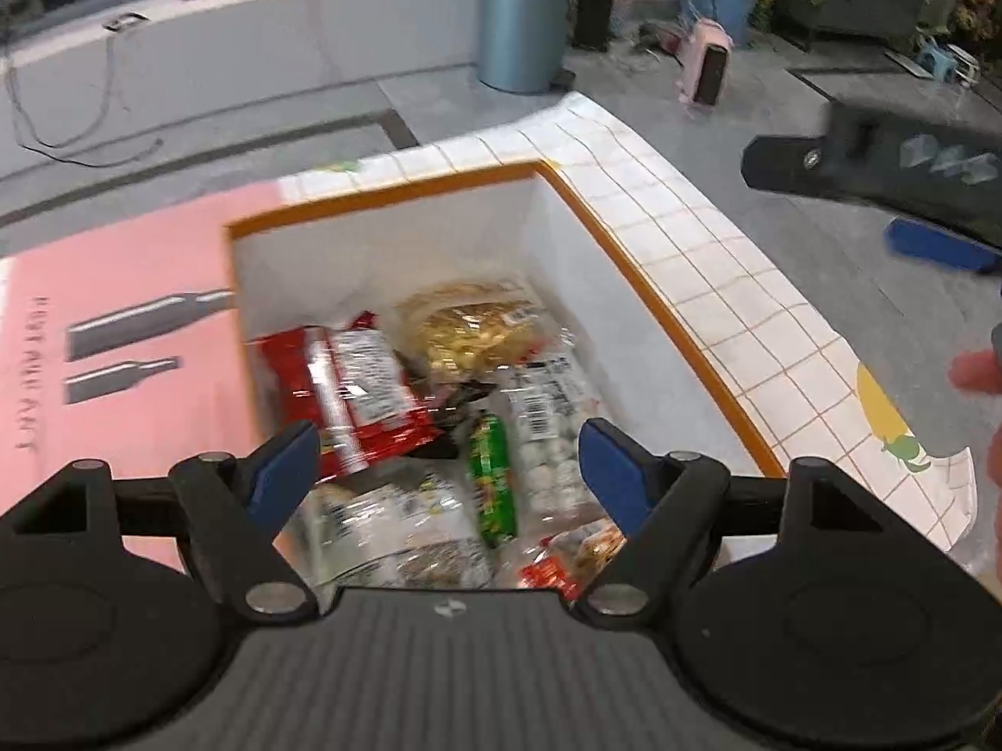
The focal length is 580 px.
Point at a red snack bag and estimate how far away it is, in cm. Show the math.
Location: (340, 381)
Edges: (283, 414), (402, 371)
Apparent span = √((402 − 283)² + (414 − 371)²) = 127 px
Actual span ≈ 7.9 cm
Depth = focal length × actual span ÷ apparent span = 580 × 7.9 ÷ 127 = 36.1 cm
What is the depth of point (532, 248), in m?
0.423
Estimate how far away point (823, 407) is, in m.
0.381
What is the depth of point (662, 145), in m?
1.393
